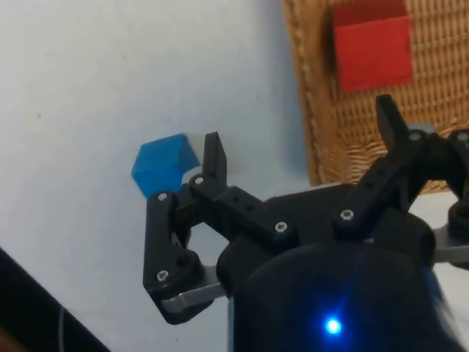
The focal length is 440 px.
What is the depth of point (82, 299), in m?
0.64
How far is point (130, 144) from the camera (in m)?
0.46
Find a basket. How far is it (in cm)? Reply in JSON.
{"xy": [344, 143], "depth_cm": 41.7}
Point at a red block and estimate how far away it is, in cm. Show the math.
Pixel: (371, 28)
Edges: (335, 47), (410, 41)
Span in pixels = sqrt((410 - 335)^2 + (47 - 41)^2) = 75 px
Actual span: about 5.0 cm
Distance from the camera = focal length * actual span / span in pixels = 440 * 5.0 / 75 = 29.3 cm
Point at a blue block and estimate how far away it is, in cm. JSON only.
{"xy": [163, 160], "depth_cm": 41.6}
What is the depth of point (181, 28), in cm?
37.6
